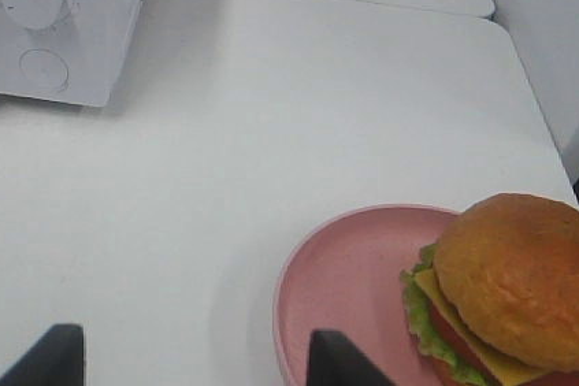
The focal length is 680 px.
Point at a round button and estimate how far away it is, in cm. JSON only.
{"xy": [43, 67], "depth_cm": 49.6}
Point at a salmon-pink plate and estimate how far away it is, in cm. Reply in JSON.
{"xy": [341, 277], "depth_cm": 42.3}
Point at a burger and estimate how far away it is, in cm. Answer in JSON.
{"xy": [520, 303], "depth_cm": 33.4}
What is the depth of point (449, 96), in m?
0.569
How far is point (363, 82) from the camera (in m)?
0.576
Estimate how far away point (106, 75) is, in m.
0.497
